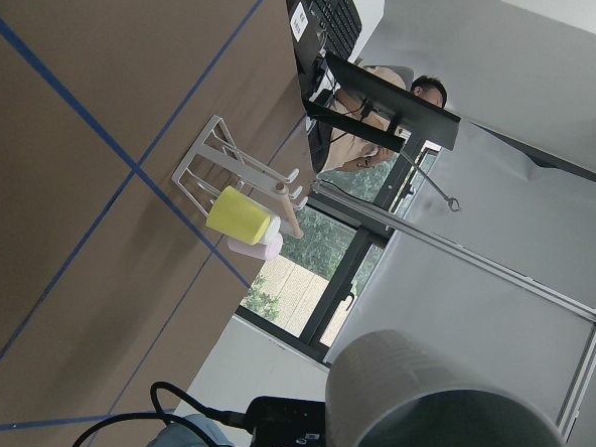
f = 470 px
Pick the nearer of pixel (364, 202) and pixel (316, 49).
pixel (316, 49)
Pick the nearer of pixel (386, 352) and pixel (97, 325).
pixel (386, 352)
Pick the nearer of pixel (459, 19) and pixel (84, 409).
pixel (84, 409)
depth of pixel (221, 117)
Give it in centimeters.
80.2
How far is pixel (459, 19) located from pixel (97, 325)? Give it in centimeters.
221.2
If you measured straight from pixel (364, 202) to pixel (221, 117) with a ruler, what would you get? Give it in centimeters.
71.2
